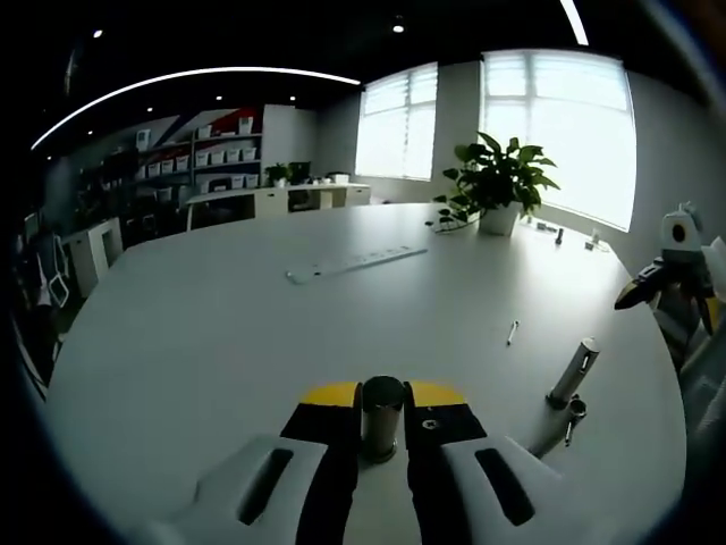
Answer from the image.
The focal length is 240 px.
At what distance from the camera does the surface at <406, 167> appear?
3237 millimeters
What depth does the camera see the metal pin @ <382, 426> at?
102 millimeters
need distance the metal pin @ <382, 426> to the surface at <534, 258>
620 millimeters
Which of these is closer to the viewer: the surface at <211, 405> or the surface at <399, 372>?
the surface at <211, 405>
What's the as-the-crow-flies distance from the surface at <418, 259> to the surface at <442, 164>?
2683 millimeters
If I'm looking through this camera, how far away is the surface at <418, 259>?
460 millimeters
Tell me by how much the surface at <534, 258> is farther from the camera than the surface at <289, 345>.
330 millimeters
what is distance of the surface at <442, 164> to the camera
2658 millimeters
